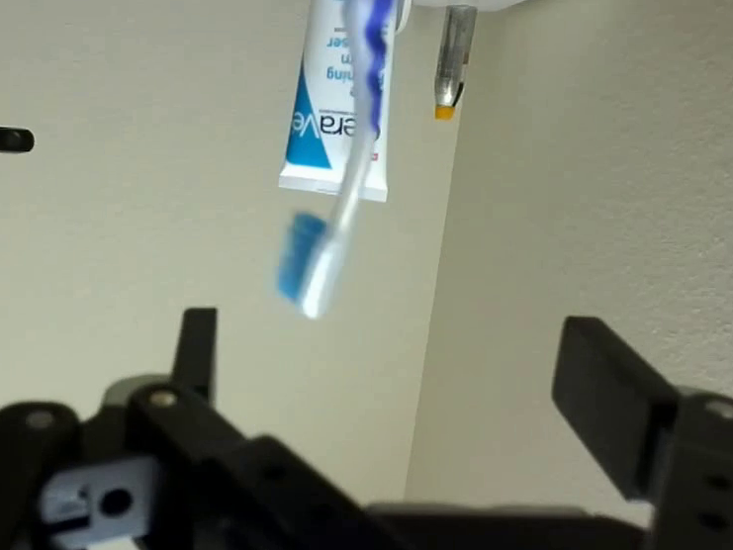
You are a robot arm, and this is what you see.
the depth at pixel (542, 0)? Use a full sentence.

Pixel (542, 0) lies at roughly 122.2cm from the camera.

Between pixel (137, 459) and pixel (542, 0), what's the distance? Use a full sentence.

The direct distance between pixel (137, 459) and pixel (542, 0) works out to 125.0cm.

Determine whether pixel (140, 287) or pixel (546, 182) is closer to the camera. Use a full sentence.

Out of pixel (140, 287) and pixel (546, 182), closest to the camera is pixel (546, 182).

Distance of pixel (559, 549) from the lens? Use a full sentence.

The range from the camera to pixel (559, 549) is 9.4cm.

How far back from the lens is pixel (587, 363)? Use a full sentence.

Seen from the camera, pixel (587, 363) lies at a depth of 16.0cm.

